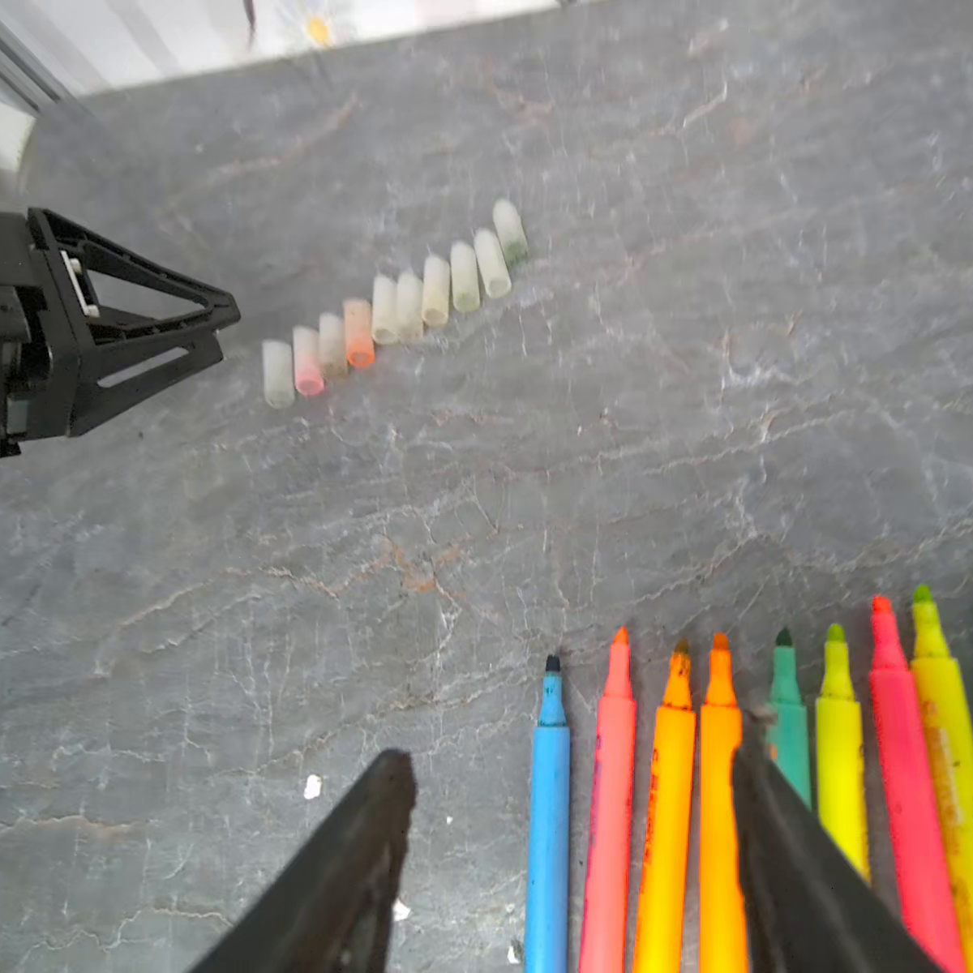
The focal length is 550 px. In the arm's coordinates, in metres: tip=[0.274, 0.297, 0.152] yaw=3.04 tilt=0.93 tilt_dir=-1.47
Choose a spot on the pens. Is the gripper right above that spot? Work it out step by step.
Pens: pixel (837, 801)
Where the gripper would land: (649, 758)
Error right in the image ≈ 0.063 m
Error up in the image ≈ -0.013 m
Image right, in the arm's axes = (cos(yaw), sin(yaw)) = (cos(3.04), sin(3.04)) = (-0.995, 0.101)
Image up, in the arm's axes = (-sin(yaw), cos(yaw)) = (-0.101, -0.995)
Move = error right · image right + error up · image up = 0.063 · (-0.995, 0.101) + (-0.013) · (-0.101, -0.995) = (-0.061, 0.019) m
Goal = tip + move = (0.274, 0.297) + (-0.061, 0.019) = (0.213, 0.316) m
Length of the move = √((-0.061)² + 0.019²) = 0.064 m
Lined up (within 0.02 m)? 0.064 ≥ 0.02, so no
